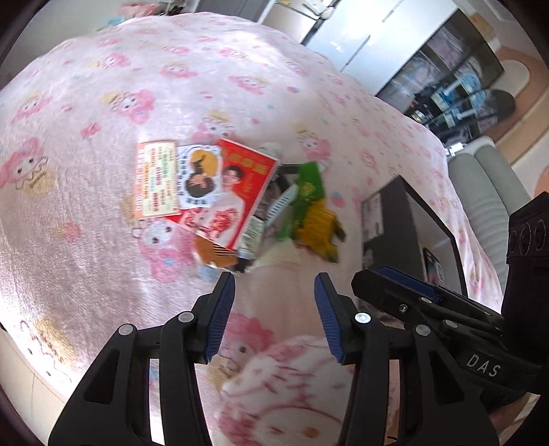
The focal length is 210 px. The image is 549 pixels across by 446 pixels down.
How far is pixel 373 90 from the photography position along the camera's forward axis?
143.0 centimetres

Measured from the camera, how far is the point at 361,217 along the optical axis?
0.38m

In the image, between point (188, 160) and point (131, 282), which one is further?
point (188, 160)

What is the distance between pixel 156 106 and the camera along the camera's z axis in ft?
0.79

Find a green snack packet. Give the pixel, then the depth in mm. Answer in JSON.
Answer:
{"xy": [308, 191], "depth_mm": 289}

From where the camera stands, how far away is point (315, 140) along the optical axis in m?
0.41

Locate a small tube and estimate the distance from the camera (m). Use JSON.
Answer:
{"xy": [252, 236], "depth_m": 0.255}

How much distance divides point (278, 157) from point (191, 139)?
0.450ft

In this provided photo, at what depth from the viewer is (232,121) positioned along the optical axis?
0.31 metres

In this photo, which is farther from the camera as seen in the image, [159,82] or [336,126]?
[336,126]

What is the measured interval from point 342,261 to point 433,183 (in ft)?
2.67

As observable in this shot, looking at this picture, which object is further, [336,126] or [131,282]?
[336,126]

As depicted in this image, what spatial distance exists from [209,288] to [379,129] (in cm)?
79.5

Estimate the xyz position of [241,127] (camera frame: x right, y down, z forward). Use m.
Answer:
(-0.051, -0.159, 0.317)

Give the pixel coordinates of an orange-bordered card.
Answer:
(154, 181)

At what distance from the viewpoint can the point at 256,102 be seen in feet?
1.23

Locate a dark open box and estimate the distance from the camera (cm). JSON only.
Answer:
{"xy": [408, 219], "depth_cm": 29.9}

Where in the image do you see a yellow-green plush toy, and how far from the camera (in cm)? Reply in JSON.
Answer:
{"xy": [318, 230], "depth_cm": 28.7}

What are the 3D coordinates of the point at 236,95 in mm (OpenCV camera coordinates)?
(-70, -249, 352)

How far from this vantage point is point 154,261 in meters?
0.19

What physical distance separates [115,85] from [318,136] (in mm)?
405

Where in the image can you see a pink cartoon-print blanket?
[102,102]

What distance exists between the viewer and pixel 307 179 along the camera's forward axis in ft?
0.97
